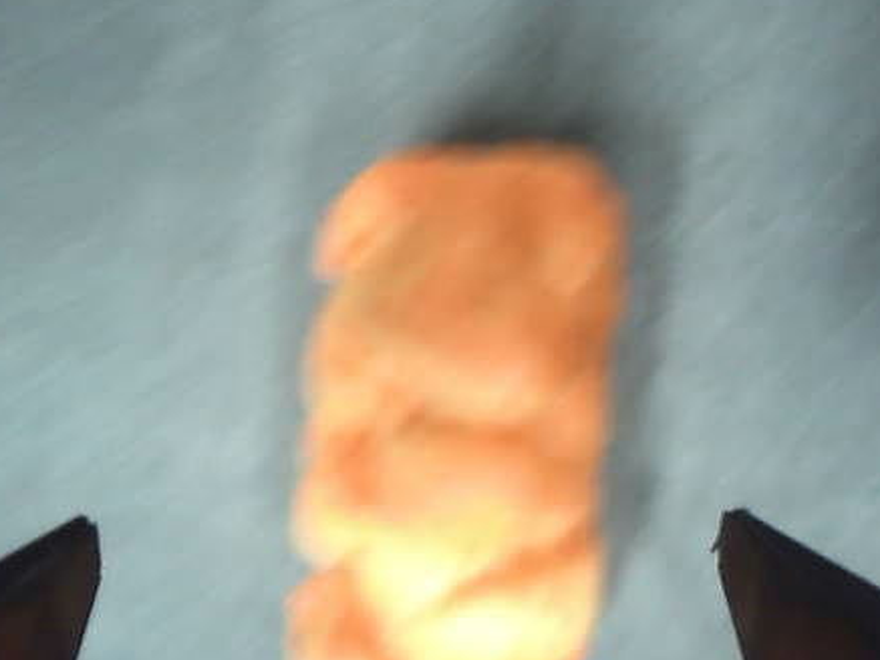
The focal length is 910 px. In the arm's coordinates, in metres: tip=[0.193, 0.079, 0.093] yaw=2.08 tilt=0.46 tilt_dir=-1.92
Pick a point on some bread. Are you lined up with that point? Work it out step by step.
Bread: pixel (454, 451)
Where the gripper would land: (484, 483)
Error right in the picture ≈ -0.006 m
Error up in the picture ≈ 0.006 m
Picture right, in the arm's axes = (cos(yaw), sin(yaw)) = (cos(2.08), sin(2.08)) = (-0.487, 0.873)
Picture up, in the arm's axes = (-sin(yaw), cos(yaw)) = (-0.873, -0.487)
Move = error right × picture right + error up × picture up = -0.006 × (-0.487, 0.873) + 0.006 × (-0.873, -0.487) = (-0.002, -0.008) m
New position = tip + move = (0.193, 0.079) + (-0.002, -0.008) = (0.191, 0.071) m
Length of the move = √((-0.002)² + (-0.008)²) = 0.008 m
Lined up (within 0.02 m)? 0.008 < 0.02, so yes
